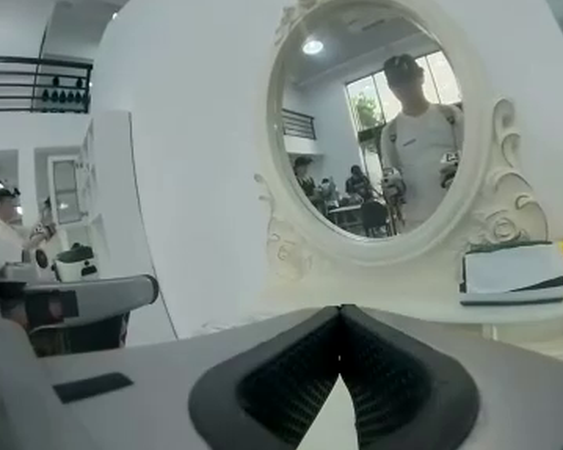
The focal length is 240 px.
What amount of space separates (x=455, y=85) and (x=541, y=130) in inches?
7.24

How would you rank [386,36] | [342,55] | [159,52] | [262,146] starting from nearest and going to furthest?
[386,36] → [342,55] → [262,146] → [159,52]

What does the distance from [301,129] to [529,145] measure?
0.504 metres

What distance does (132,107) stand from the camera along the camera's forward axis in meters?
1.436

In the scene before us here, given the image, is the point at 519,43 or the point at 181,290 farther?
the point at 181,290

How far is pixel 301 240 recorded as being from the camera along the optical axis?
0.604 meters

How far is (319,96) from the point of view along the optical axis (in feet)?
1.710

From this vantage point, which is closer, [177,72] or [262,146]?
[262,146]

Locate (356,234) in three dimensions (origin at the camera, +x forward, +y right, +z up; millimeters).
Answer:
(534, 173, -25)

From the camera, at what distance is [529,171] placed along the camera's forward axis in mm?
257

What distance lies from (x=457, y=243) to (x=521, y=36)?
0.423 meters

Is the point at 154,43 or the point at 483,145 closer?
the point at 483,145

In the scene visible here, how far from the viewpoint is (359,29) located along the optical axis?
1.333 feet

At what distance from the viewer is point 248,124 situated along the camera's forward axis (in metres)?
0.651

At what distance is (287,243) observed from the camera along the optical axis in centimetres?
62.5

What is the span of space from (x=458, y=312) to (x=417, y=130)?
0.345m

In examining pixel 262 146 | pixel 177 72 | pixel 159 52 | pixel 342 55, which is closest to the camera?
pixel 342 55

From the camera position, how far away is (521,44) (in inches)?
8.12

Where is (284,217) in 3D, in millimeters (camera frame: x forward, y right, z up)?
(618, 7, 20)

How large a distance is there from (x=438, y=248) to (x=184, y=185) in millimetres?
958

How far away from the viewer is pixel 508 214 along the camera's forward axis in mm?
287

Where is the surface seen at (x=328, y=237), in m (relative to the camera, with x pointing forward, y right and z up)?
(0.547, 0.108, -0.031)

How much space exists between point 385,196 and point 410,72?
0.891ft
